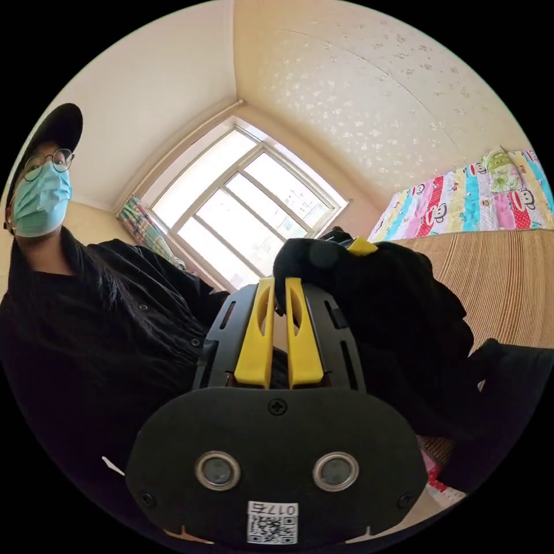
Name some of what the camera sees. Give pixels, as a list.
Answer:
- black long sleeve (398,323)
- colourful cartoon sheet (467,199)
- window (242,202)

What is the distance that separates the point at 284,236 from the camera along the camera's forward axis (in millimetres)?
2132
